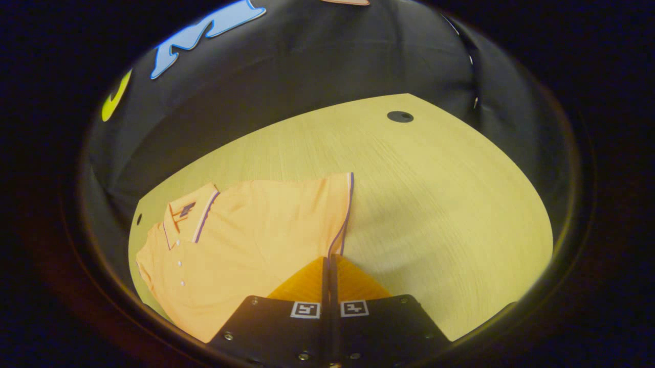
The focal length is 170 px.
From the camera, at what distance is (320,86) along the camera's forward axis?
1.086 feet

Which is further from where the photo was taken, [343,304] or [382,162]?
[382,162]

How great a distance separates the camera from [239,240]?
0.555 ft

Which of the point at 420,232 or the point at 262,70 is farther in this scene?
the point at 262,70

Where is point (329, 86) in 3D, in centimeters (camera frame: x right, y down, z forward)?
(0.3, -28.7, 33.7)

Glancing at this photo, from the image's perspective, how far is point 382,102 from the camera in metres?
0.336

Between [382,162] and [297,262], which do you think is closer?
[297,262]

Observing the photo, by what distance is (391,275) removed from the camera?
0.372 ft

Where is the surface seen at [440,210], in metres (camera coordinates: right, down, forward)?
(0.117, 0.026, 0.140)

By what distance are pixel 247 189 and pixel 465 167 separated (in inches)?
12.15

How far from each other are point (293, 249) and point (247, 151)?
24.6 centimetres

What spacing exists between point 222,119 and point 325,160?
0.323 meters

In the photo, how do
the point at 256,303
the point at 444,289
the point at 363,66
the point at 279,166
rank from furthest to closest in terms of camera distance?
the point at 363,66 → the point at 279,166 → the point at 444,289 → the point at 256,303

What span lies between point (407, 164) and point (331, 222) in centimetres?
12.4

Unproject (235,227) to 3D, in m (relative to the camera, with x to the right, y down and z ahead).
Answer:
(-0.119, 0.057, 0.183)

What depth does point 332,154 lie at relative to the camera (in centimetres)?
23.0

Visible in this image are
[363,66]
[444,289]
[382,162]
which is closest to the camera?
[444,289]

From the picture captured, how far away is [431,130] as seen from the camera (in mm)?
229

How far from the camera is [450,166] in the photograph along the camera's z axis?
0.565ft

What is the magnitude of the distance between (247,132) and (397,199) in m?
0.399

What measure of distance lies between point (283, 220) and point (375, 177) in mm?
119

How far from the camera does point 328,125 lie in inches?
11.54

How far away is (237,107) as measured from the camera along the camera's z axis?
0.314 metres
